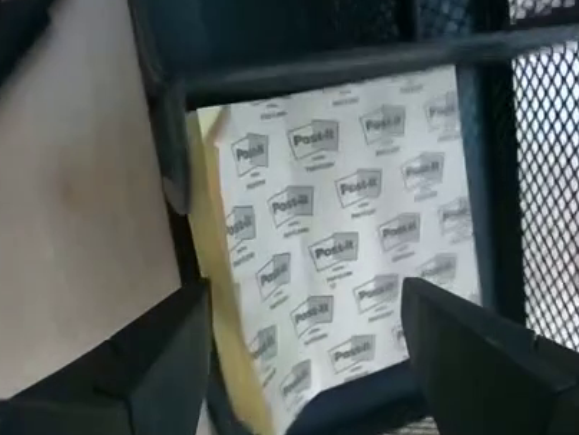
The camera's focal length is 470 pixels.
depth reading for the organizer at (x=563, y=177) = 159 mm
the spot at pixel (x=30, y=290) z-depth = 110 mm
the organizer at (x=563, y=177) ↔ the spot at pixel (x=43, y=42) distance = 160 mm
